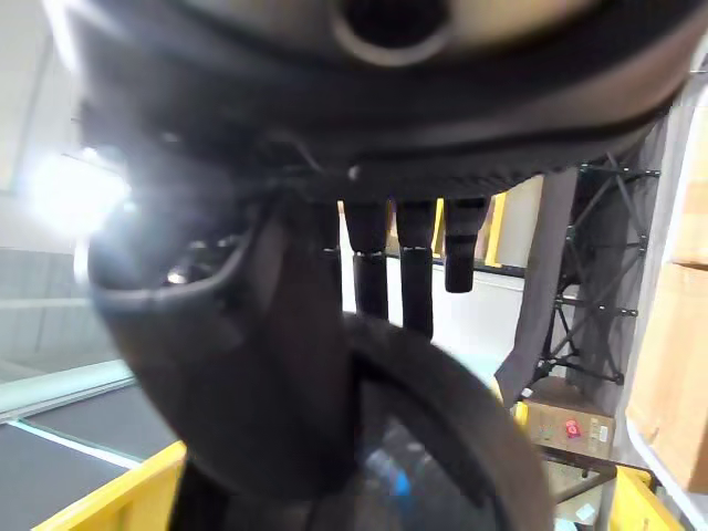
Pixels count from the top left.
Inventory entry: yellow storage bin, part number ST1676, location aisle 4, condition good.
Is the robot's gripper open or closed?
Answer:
Open, with its fingers extended.
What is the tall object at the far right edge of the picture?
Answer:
It looks like a stack of brown cardboard boxes.
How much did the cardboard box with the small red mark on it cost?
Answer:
Can't tell from the photo.
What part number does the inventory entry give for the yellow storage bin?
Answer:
The part number given is ST1676.
Estimate the true distance between point (422, 500) and the housing at (441, 444).
Answer:
12 millimetres
